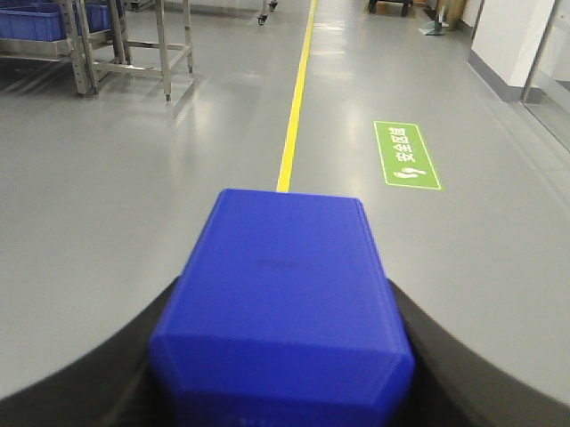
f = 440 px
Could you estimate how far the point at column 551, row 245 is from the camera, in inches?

~71.6in.

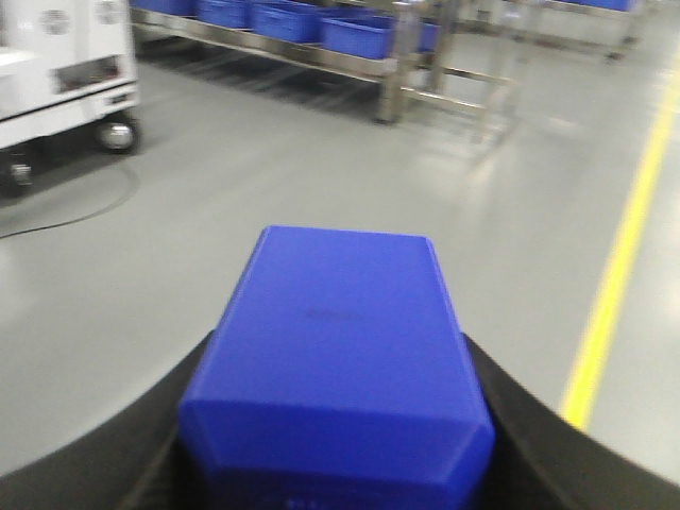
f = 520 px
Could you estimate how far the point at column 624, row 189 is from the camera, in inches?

~97.4in.

